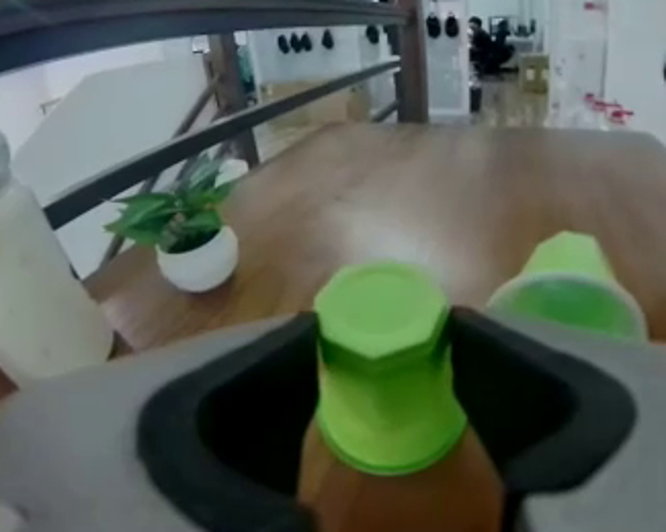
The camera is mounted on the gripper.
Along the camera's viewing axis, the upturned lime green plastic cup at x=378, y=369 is 0.118m out.
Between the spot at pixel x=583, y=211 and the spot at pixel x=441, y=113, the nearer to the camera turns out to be the spot at pixel x=583, y=211.
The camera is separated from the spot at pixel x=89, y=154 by 1.386m.
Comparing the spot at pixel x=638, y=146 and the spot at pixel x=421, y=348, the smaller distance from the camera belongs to the spot at pixel x=421, y=348.
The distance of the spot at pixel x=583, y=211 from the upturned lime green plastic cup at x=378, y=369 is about 0.257m.
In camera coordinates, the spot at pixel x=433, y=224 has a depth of 0.272m.
